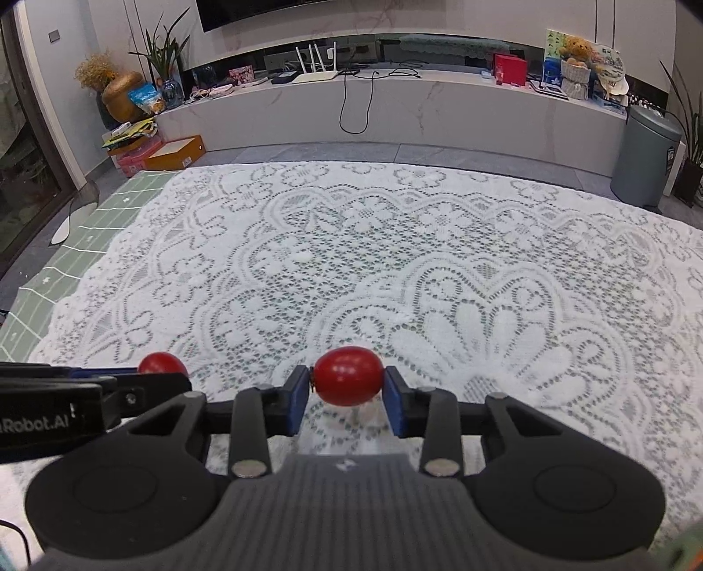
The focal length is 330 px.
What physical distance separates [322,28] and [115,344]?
1.64 m

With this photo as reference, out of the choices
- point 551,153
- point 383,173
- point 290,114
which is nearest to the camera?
point 383,173

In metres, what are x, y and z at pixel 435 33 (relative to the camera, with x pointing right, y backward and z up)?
(0.405, -1.108, 1.197)

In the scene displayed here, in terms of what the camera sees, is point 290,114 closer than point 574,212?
No

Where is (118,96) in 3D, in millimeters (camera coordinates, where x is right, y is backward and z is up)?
(-1425, -1399, 1244)

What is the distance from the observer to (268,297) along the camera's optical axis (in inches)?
10.21

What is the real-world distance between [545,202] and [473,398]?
9.88 inches

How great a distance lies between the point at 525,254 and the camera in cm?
25.8

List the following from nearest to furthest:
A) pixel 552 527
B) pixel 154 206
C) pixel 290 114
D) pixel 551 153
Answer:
pixel 552 527 < pixel 154 206 < pixel 551 153 < pixel 290 114

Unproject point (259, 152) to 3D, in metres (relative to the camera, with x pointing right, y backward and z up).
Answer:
(-0.429, -1.479, 0.707)

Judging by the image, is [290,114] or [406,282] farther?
[290,114]

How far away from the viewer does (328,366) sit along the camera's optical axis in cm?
14.3

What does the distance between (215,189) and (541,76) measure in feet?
5.19

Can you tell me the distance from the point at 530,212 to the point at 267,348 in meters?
0.28

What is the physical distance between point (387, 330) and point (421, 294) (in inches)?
1.63

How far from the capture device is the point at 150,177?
0.50 meters

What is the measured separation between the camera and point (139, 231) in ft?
1.21

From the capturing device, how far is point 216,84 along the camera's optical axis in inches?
60.01

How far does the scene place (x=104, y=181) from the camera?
69.18 inches

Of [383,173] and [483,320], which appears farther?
[383,173]

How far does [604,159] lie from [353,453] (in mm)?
1580

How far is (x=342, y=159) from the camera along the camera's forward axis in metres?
1.30

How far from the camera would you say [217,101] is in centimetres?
137.0
